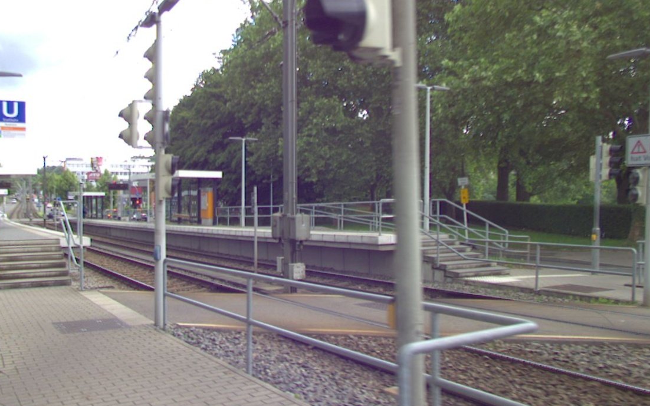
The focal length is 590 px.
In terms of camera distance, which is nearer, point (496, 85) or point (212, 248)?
point (496, 85)

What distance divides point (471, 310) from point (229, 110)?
43857 millimetres

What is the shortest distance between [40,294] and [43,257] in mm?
2576

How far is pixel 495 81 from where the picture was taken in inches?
826

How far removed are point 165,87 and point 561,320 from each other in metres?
6.10

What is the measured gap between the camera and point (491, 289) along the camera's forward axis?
1301cm

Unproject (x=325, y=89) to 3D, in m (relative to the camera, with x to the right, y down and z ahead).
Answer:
(-0.06, -8.17, 44.31)

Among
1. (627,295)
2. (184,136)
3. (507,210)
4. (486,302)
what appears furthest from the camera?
(184,136)

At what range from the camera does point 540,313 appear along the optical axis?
9177 mm

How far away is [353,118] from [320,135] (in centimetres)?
780

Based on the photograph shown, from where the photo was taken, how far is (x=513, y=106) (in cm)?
2055

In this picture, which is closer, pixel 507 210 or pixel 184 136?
pixel 507 210

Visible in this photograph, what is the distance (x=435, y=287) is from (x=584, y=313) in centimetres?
372

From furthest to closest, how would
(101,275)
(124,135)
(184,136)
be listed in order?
(184,136), (101,275), (124,135)

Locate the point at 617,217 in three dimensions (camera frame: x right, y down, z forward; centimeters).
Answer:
(1480, 75, 3311)

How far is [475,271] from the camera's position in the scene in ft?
46.6

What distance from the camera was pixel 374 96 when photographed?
43.2 meters

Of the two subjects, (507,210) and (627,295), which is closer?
(627,295)

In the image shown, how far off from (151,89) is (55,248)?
7111mm

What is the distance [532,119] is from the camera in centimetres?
2079

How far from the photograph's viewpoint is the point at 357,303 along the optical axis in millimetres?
9786

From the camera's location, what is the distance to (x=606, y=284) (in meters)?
12.8

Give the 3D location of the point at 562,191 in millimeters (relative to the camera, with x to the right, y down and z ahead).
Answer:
(18225, -831, 49505)
